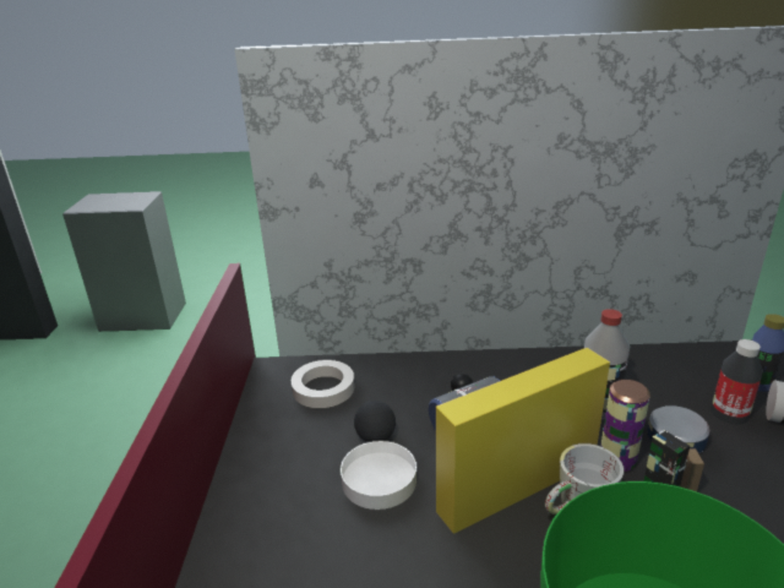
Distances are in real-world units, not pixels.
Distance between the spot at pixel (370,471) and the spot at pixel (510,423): 25.0 cm
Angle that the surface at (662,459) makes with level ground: 90°
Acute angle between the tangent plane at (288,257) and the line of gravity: 0°
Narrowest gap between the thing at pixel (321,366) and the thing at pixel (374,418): 8.0 cm
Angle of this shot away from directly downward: 62°
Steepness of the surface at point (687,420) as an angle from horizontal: 0°
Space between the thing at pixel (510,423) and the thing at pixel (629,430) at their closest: 1.0 cm
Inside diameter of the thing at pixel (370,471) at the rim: 10.7 cm
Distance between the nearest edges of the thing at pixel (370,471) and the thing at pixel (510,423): 4.7 cm
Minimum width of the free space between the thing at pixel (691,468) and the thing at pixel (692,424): 4.7 cm
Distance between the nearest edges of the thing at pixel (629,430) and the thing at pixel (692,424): 4.6 cm
